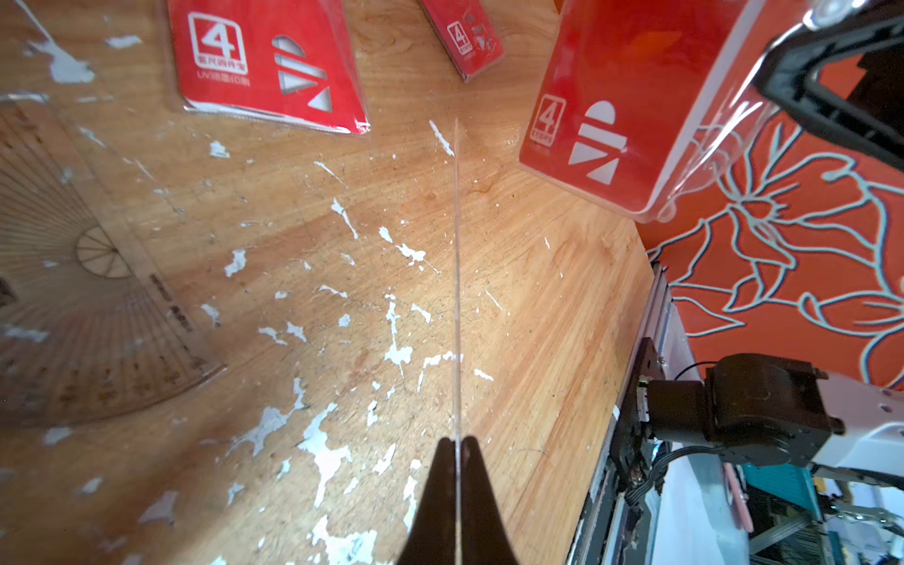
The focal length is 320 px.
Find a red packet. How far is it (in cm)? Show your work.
Position in the image: (265, 61)
Edge pixels: (177, 67), (355, 67)
Size in the image = 355 - 177 = 178 px
True size ~ 7.8 cm
Distance from the camera = focal length * true size / size in the image = 320 * 7.8 / 178 = 14.0 cm
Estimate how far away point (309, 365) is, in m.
0.14
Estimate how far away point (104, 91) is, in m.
0.11
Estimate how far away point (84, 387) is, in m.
0.09
